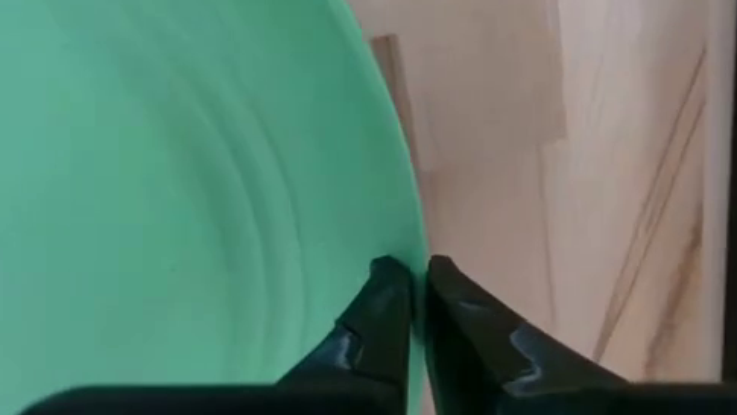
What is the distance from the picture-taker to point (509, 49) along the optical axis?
5.19 inches

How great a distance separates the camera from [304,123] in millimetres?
127

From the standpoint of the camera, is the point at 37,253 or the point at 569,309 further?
the point at 569,309

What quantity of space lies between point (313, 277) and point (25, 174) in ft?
0.255

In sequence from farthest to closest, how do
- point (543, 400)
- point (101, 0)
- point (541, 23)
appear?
point (541, 23) → point (101, 0) → point (543, 400)

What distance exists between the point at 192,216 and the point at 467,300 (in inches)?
3.28

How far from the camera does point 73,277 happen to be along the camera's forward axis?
0.432 ft

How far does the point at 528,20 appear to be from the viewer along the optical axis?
0.130 m

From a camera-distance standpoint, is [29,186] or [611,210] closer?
[29,186]

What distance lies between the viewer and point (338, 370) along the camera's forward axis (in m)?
0.061

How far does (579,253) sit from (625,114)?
4.4cm

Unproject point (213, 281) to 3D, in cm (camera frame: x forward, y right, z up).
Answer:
(14.0, -4.4, -2.1)

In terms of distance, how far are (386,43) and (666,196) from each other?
10.0 centimetres

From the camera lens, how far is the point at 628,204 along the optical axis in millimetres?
153

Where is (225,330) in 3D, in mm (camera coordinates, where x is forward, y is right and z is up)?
(144, -42, -36)

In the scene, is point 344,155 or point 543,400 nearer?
point 543,400

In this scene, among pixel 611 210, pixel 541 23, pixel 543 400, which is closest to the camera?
pixel 543 400

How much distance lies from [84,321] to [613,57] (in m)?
0.165

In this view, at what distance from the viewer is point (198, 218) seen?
0.134 m

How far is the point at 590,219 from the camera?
15.2 centimetres

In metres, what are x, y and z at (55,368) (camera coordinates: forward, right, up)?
(0.138, -0.089, -0.046)

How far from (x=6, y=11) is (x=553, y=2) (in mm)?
131

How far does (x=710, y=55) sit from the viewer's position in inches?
5.56
